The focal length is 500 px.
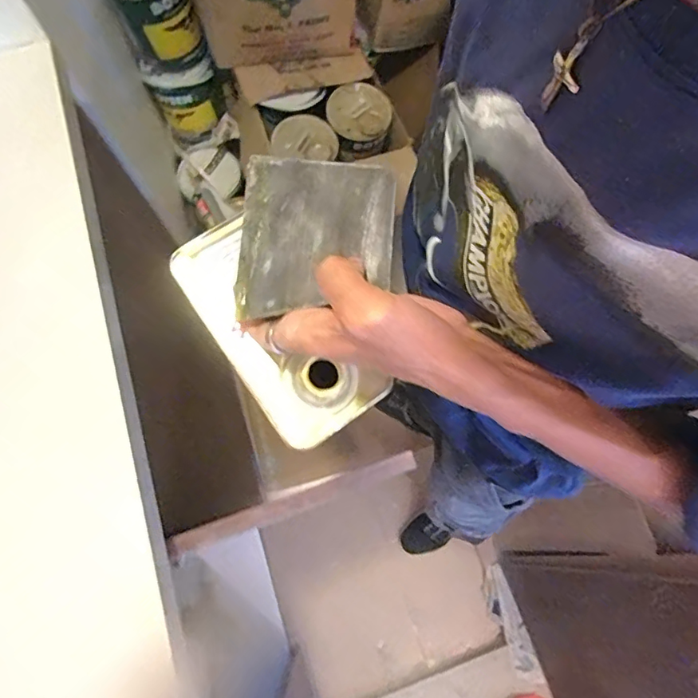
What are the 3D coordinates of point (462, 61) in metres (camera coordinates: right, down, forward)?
(0.065, -0.166, 0.276)

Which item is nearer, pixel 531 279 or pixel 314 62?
pixel 531 279

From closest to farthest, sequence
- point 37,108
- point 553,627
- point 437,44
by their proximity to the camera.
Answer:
point 37,108, point 553,627, point 437,44

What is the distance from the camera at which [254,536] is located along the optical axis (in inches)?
50.26

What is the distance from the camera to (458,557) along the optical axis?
1.300 meters

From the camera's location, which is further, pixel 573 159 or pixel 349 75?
pixel 349 75

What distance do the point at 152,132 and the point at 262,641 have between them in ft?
4.239

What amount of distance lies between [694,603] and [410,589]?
0.641m

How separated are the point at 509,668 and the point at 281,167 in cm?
135.1

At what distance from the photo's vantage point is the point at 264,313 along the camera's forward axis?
29.7cm

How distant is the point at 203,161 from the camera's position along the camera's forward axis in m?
1.350

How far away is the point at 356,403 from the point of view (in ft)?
1.111

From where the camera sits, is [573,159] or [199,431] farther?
[199,431]

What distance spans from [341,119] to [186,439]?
0.930m

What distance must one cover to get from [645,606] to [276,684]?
779 millimetres

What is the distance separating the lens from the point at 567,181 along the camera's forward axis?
0.206m

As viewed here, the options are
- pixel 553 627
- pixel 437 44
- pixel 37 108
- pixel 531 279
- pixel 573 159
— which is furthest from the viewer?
pixel 437 44

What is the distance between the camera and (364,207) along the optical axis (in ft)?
0.929

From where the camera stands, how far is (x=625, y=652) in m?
1.027

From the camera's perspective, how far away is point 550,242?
22.9cm

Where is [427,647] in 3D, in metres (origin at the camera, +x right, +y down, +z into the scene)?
(0.195, 0.730, 1.262)

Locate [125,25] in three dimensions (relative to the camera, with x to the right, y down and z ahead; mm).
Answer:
(-542, -786, 1173)

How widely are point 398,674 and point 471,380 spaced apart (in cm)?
124.4
